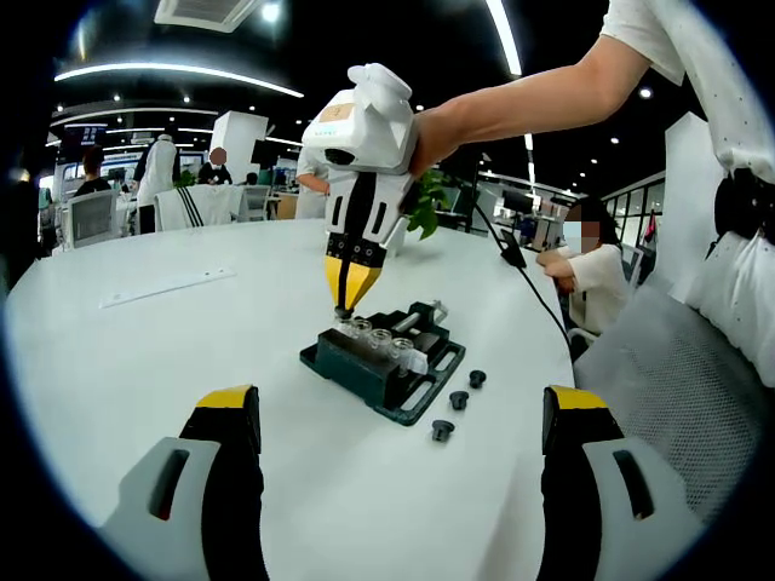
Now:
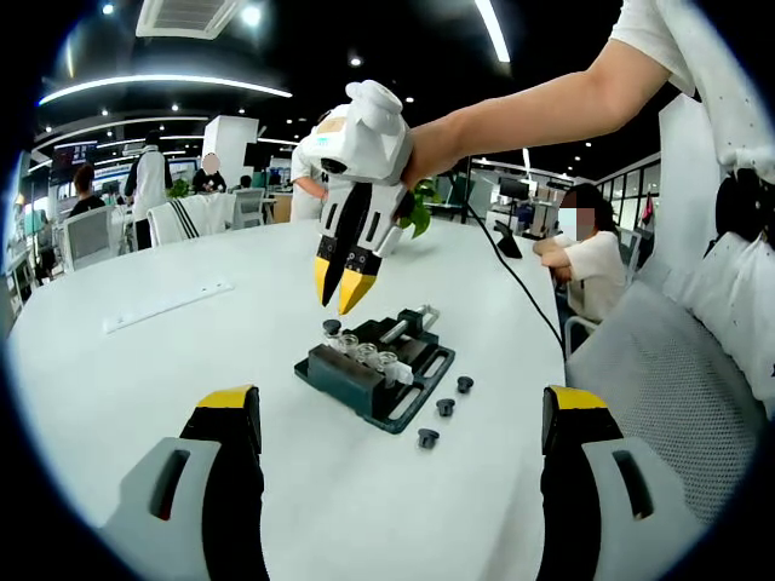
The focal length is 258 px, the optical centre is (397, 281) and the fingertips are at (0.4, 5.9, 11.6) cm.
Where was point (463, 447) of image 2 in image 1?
[474, 440]
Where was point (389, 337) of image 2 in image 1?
[401, 326]
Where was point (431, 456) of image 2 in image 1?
[444, 448]
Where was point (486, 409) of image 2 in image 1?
[497, 404]
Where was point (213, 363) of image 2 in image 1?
[213, 346]
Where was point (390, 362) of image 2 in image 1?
[406, 348]
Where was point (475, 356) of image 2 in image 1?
[485, 352]
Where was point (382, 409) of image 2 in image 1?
[393, 399]
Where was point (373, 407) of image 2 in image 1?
[386, 395]
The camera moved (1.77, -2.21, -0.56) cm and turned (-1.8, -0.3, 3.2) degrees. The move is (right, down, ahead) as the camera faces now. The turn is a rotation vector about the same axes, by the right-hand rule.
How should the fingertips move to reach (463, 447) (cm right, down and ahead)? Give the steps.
Same point in image 1: (474, 440)
Lens distortion: too large to triangulate
Depth by eye ≈ 19.0 cm
Right of the camera ≈ 5.9 cm
Down from the camera ≈ 14.8 cm
From the fingertips = (right, down, depth) − fingertips = (5.9, 14.8, 19.0) − (0.4, 5.9, 11.6) = (5.5, 8.9, 7.4) cm
Is that point where the fingertips would close? no
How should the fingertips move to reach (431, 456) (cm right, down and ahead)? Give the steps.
Same point in image 1: (444, 448)
Lens distortion: too large to triangulate
Depth by eye ≈ 18.0 cm
Right of the camera ≈ 2.9 cm
Down from the camera ≈ 14.8 cm
From the fingertips = (right, down, depth) − fingertips = (2.9, 14.8, 18.0) − (0.4, 5.9, 11.6) = (2.5, 8.9, 6.4) cm
Is that point where the fingertips would close? no
